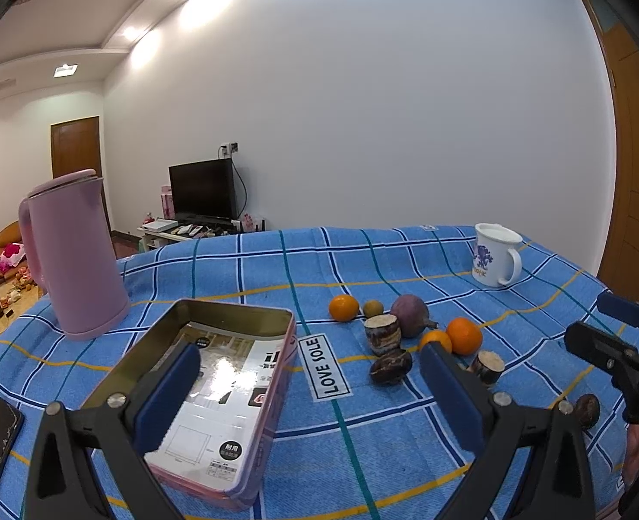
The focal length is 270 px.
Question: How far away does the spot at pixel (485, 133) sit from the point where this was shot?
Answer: 102.8 centimeters

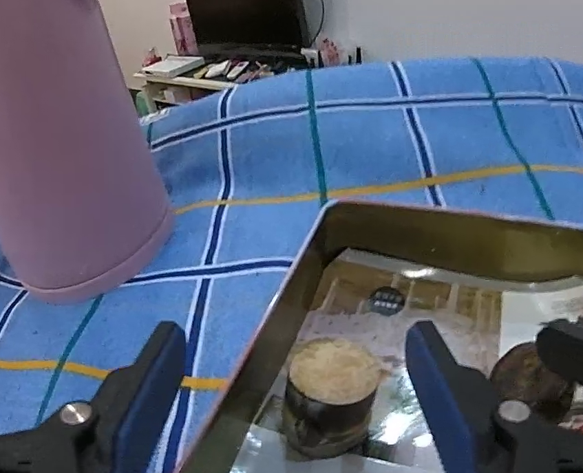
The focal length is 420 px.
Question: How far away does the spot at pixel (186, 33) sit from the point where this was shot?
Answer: 211.7 centimeters

